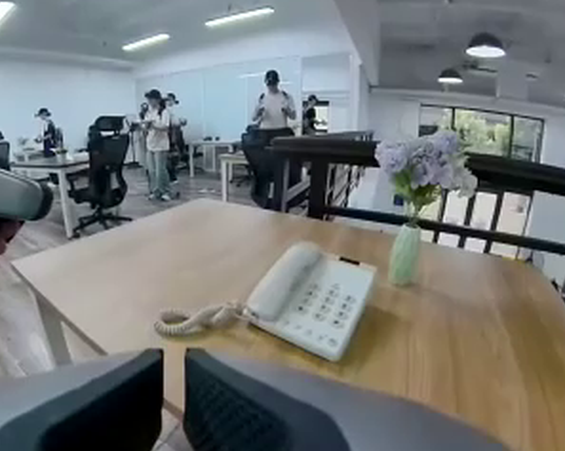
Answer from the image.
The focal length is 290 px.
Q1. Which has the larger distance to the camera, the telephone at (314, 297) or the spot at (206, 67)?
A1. The spot at (206, 67)

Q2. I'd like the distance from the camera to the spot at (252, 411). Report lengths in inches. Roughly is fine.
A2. 3 in

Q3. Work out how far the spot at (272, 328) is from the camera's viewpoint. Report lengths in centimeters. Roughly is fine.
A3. 44 cm

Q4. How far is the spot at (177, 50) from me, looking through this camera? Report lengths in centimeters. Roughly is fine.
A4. 496 cm

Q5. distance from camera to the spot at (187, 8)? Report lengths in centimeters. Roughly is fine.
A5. 434 cm

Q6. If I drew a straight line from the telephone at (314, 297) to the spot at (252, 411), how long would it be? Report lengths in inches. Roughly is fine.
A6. 17 in

